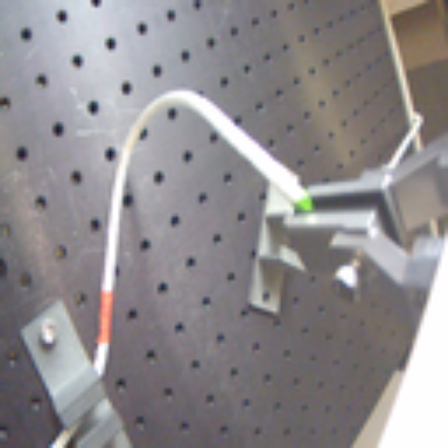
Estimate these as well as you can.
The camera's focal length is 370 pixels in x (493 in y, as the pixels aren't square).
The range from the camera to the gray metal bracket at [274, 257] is 26.7cm.
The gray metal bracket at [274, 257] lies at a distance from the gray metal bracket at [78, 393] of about 15.4cm.
